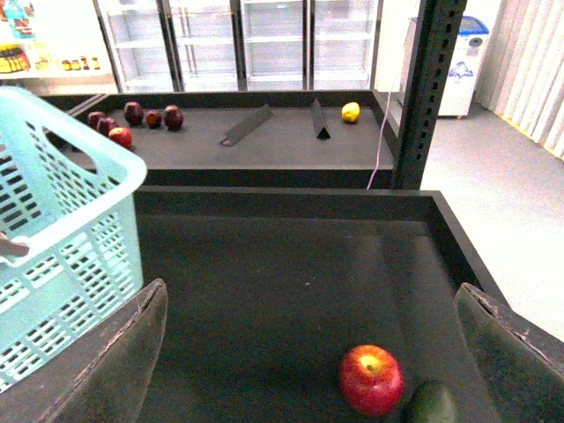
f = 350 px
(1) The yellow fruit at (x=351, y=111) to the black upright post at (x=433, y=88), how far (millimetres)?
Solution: That's roughly 669 millimetres.
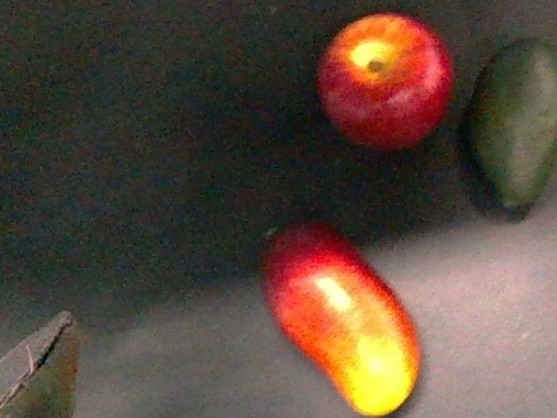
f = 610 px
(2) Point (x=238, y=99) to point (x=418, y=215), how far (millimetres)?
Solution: That's roughly 157 millimetres.
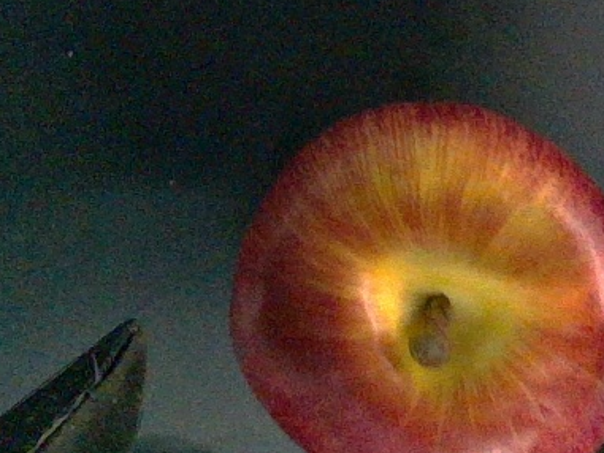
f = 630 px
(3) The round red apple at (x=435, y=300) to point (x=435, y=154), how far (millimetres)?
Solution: That's roughly 23 millimetres.
